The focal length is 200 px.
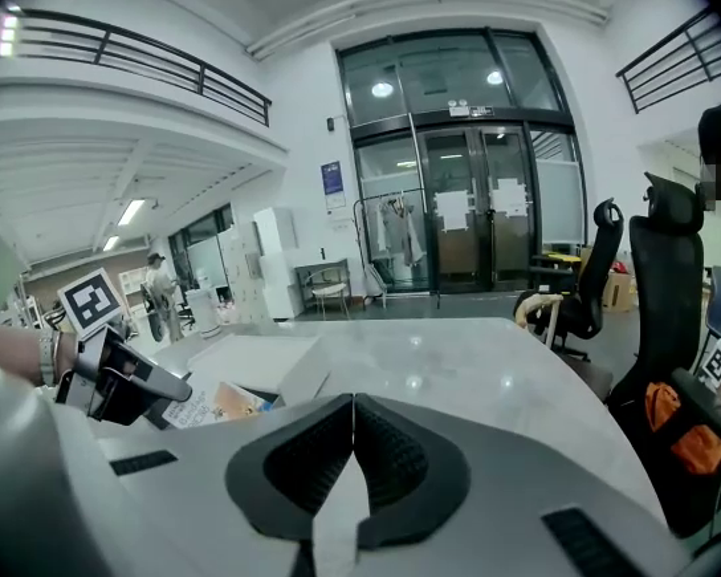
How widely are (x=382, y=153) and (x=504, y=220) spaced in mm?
1974

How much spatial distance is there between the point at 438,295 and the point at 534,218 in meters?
1.789

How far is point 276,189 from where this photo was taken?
289.0cm

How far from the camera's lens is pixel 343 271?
2687 millimetres

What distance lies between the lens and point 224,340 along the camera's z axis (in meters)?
0.383

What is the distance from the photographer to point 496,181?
228.9 centimetres

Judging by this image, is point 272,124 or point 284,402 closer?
point 284,402

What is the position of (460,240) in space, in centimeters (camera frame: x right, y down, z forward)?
(140.6, -68.3, 264.6)

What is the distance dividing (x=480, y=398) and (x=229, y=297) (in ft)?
16.103

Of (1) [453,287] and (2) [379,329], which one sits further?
(1) [453,287]

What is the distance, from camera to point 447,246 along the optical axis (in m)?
2.718

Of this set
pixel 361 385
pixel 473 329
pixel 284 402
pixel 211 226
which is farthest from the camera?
pixel 211 226

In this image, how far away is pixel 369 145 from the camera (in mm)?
2665

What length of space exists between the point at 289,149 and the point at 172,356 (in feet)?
10.627

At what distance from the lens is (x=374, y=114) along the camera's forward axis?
2510 millimetres

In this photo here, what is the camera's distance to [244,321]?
324.5cm

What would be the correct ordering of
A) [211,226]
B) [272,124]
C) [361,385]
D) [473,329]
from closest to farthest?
[361,385]
[473,329]
[272,124]
[211,226]

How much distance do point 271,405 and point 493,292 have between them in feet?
10.494

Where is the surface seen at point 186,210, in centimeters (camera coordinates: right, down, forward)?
(-384.6, -179.4, 348.8)

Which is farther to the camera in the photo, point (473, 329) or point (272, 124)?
point (272, 124)

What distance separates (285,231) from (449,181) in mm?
2436

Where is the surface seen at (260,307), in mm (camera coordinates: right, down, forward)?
(-1614, 288, 3027)

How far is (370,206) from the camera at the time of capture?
2.837m
